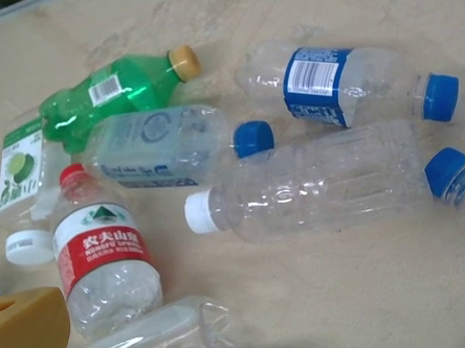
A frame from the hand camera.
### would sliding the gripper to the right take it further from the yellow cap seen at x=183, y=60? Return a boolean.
True

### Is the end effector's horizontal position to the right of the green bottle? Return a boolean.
True

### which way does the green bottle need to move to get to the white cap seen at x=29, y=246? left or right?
Left

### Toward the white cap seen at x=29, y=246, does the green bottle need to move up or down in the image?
Down

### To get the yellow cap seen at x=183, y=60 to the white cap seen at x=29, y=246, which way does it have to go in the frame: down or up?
Down

